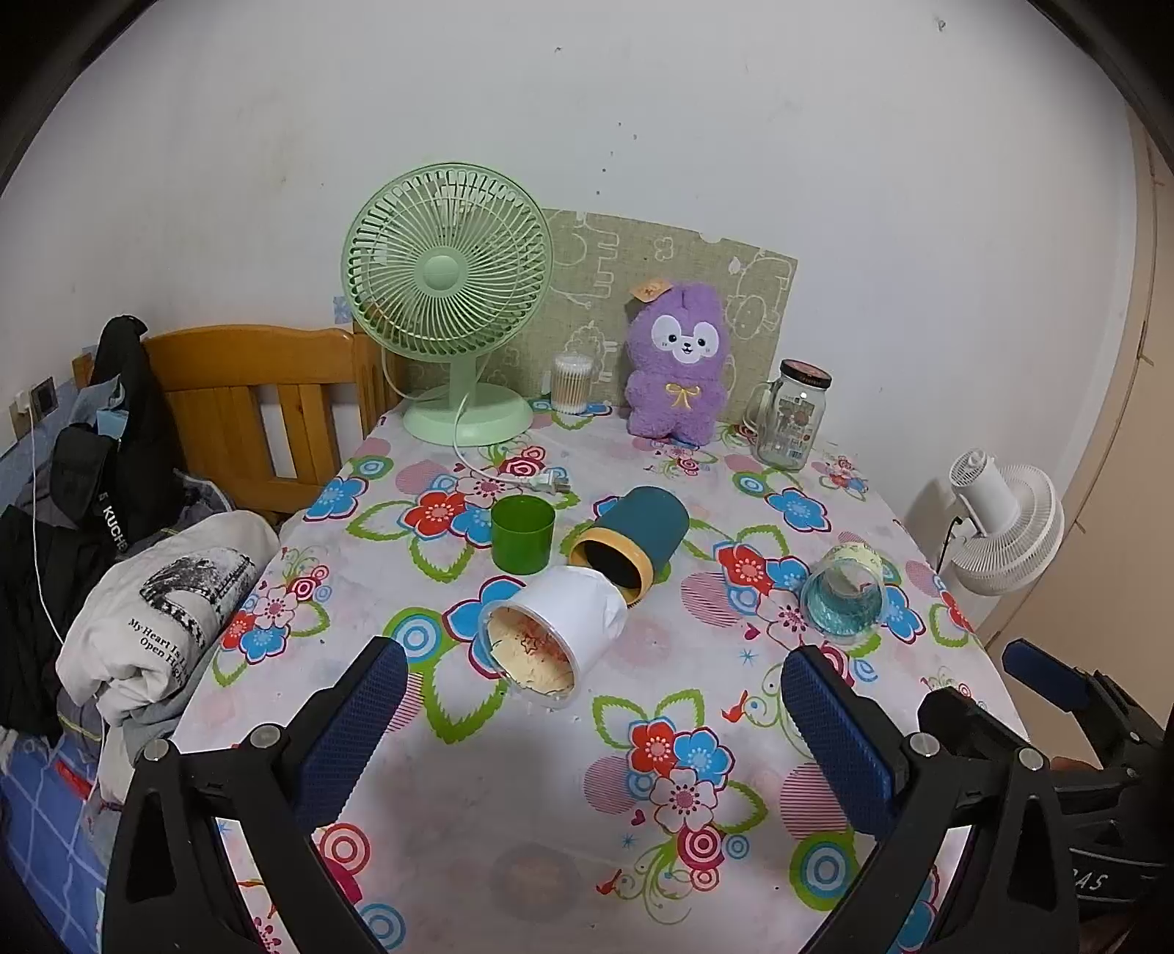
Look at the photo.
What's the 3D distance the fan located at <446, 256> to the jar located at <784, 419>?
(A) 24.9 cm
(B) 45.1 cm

B

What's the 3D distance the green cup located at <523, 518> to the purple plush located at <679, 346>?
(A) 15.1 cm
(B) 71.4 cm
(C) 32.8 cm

C

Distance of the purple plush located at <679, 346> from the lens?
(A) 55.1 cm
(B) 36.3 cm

A

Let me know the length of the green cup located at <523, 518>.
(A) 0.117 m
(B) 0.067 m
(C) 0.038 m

B

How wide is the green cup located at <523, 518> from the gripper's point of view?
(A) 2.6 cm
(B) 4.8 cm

B

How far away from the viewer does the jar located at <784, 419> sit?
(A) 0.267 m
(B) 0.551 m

B

